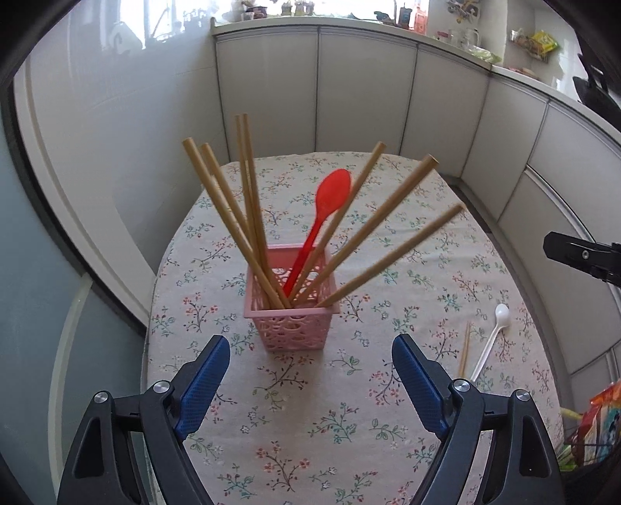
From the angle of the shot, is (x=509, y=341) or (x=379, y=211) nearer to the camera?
(x=379, y=211)

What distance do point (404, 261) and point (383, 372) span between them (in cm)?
18.1

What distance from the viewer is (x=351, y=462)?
189mm

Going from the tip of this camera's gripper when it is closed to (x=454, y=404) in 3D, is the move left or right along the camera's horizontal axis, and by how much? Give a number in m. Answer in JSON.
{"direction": "right", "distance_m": 0.049}

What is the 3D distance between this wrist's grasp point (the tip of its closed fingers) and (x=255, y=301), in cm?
9.1

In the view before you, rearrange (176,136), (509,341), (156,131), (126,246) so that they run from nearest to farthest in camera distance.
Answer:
1. (126,246)
2. (509,341)
3. (156,131)
4. (176,136)

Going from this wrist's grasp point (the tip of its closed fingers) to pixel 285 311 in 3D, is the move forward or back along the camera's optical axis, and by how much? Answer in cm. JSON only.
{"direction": "forward", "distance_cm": 5.6}

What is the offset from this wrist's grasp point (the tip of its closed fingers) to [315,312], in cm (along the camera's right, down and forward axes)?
(0.3, -0.3, 5.8)

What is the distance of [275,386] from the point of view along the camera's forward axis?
240 mm

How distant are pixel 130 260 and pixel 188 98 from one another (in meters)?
0.60

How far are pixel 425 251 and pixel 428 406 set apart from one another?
35.4 cm

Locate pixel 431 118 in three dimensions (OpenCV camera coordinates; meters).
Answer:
(0.551, -0.709, 0.828)

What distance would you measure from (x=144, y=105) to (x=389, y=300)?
0.63m

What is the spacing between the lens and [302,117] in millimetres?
855

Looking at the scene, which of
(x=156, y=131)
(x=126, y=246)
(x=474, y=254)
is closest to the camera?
(x=126, y=246)

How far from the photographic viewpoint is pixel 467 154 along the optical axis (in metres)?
0.95

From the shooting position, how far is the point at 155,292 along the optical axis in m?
0.29

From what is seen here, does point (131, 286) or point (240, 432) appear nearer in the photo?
point (240, 432)

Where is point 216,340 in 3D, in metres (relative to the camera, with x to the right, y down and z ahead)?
(-0.045, 0.032, 0.103)

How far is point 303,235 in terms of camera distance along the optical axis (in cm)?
39.1

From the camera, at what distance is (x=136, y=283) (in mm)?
252

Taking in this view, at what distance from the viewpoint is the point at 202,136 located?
676mm

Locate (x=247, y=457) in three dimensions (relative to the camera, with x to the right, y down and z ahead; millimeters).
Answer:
(-66, 191, 188)

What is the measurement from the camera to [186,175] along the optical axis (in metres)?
0.60

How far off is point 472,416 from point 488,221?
1.24 meters

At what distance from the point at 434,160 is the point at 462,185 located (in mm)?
1313

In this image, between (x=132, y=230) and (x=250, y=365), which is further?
(x=132, y=230)
